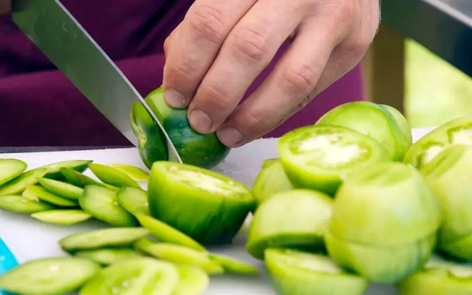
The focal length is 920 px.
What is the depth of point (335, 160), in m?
0.492
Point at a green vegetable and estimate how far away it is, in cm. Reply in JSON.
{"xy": [384, 222], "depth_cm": 42.8}
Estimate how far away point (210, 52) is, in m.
0.577
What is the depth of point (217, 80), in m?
0.572
